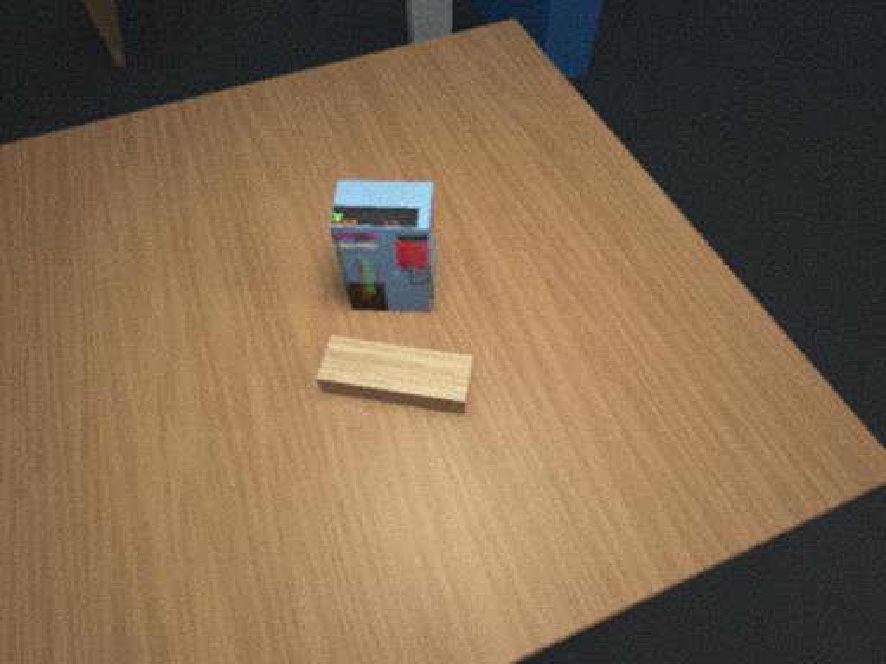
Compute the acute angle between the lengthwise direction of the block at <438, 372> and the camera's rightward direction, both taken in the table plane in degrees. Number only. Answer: 10
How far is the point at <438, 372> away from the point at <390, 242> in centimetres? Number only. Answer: 12.1
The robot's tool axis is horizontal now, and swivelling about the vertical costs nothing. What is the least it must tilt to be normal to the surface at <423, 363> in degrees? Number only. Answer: 90
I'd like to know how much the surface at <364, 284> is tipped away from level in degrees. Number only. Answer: 90
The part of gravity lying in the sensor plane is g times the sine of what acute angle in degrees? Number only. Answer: 32
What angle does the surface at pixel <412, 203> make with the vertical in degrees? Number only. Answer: 90
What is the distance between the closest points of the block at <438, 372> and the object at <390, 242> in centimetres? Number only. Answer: 4.9
